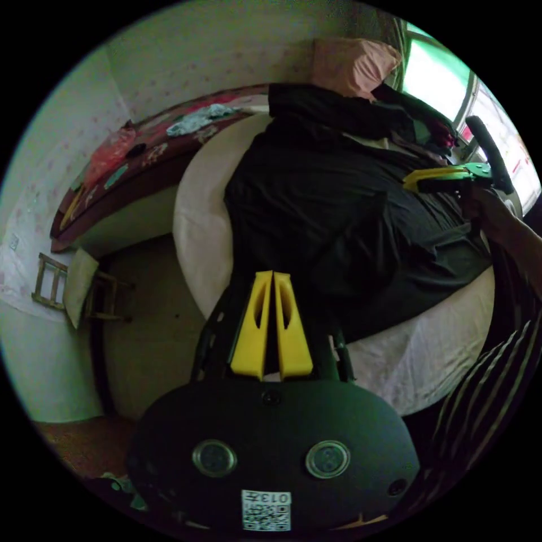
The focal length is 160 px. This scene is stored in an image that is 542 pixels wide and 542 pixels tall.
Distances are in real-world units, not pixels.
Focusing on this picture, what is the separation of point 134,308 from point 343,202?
1669 millimetres

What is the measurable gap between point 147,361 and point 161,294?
59.0 cm

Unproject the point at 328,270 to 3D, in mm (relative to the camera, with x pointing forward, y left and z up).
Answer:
(227, -82, 8)

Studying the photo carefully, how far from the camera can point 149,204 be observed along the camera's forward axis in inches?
28.28

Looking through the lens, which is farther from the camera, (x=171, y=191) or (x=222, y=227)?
(x=171, y=191)

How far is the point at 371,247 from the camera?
0.753 feet

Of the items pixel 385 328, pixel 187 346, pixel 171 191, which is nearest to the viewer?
pixel 385 328

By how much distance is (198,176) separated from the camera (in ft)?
1.05

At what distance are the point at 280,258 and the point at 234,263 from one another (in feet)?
0.24

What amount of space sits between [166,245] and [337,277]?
1.50 metres

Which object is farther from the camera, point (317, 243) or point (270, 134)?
point (270, 134)

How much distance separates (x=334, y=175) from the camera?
0.30 m

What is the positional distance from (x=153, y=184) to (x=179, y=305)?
2.845 ft

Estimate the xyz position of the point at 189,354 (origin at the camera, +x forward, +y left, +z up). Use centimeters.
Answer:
(98.2, 61.4, -58.0)

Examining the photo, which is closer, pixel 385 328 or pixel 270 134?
pixel 385 328

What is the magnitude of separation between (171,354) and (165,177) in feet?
3.87

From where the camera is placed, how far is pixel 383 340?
0.20 meters

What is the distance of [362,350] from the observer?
0.19 meters

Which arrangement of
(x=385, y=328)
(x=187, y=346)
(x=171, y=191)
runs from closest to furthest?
(x=385, y=328), (x=171, y=191), (x=187, y=346)

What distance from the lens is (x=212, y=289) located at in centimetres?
23.1

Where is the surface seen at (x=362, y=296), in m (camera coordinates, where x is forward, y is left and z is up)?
(0.209, -0.131, -0.031)

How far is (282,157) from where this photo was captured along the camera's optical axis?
32.3 cm

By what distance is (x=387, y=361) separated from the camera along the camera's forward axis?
0.603ft
